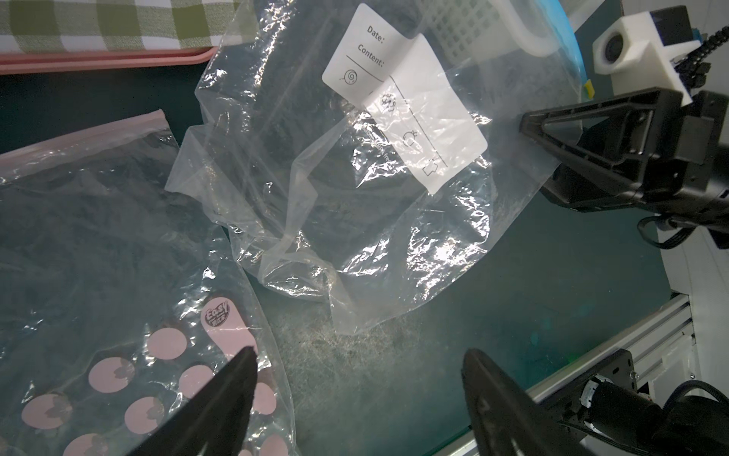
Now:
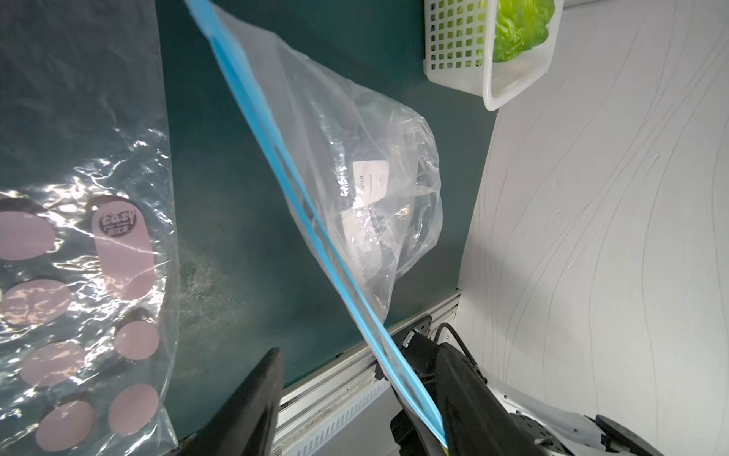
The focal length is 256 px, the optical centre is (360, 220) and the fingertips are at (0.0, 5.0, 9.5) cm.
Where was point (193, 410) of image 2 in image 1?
out of view
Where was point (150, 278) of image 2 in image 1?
[253, 347]
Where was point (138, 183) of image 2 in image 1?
[222, 279]
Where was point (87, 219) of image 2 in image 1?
[200, 318]
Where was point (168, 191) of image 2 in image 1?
[241, 276]
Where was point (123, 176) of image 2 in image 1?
[212, 279]
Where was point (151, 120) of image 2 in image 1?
[211, 233]
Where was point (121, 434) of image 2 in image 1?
out of view
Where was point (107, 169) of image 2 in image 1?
[199, 279]
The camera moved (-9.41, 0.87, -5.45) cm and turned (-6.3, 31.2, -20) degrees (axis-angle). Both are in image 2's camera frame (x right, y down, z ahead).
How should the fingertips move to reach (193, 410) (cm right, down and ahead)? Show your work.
In image 1: out of view, so can't triangulate
Estimated depth ≈ 22.9 cm
Right of the camera ≈ -15.0 cm
Down from the camera ≈ 16.0 cm
Offset = (right, down, depth) - fingertips = (-15.0, 16.0, 22.9) - (0.0, 5.0, 9.5) = (-15.0, 11.0, 13.4) cm
Is that point where the fingertips would close? no
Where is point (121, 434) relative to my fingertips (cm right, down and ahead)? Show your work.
In image 1: out of view, so can't triangulate
Estimated depth ≈ 18.9 cm
Right of the camera ≈ -17.7 cm
Down from the camera ≈ 14.9 cm
Offset = (right, down, depth) - fingertips = (-17.7, 14.9, 18.9) - (0.0, 5.0, 9.5) = (-17.7, 9.9, 9.4) cm
Is that point where the fingertips would close? no
